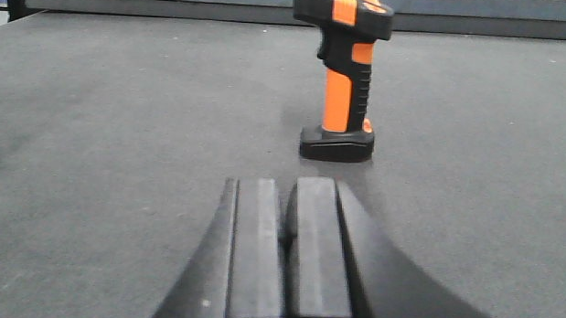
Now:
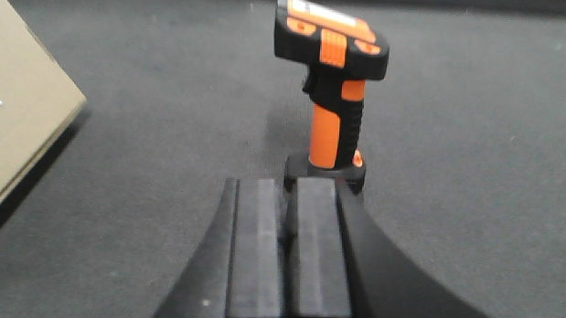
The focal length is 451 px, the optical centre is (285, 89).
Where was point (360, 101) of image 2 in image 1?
[369, 65]
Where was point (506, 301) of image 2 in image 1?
[509, 234]
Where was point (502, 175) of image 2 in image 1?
[503, 149]
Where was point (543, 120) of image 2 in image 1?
[541, 111]
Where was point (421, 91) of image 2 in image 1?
[424, 90]
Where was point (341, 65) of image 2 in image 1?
[352, 23]
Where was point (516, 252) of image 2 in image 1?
[517, 201]
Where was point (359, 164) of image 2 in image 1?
[369, 130]
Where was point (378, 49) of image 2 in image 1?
[383, 11]
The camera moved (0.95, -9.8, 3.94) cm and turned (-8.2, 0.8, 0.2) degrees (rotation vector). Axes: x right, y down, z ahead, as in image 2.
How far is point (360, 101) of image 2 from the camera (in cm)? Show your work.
Match in image 1: (369, 65)
Lens distortion: small
Corrected for the turn = (369, 65) rotated by (8.2, -0.8, -0.2) degrees = (364, -1)
Parallax in y = -1 − 101 = -102 px
Pixels from centre = -1 − 89 = -90 px
Depth = (focal length × move down − pixels from centre × move ahead) ÷ parallax = (451 × (-9.8) − (-90) × 3.94) ÷ (-102) = (-4419.8 − (-354.6)) ÷ (-102) = -4065.2 ÷ (-102) = 39.9 cm
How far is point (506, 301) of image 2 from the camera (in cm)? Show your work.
Match in image 1: (509, 234)
Lens distortion: small
Corrected for the turn = (509, 234) rotated by (8.2, -0.8, -0.2) degrees = (494, 164)
Parallax in y = 164 − 301 = -137 px
Pixels from centre = 164 − 89 = 75 px
Depth = (focal length × move down − pixels from centre × move ahead) ÷ parallax = (451 × (-9.8) − 75 × 3.94) ÷ (-137) = (-4419.8 − 295.5) ÷ (-137) = -4715.3 ÷ (-137) = 34.4 cm
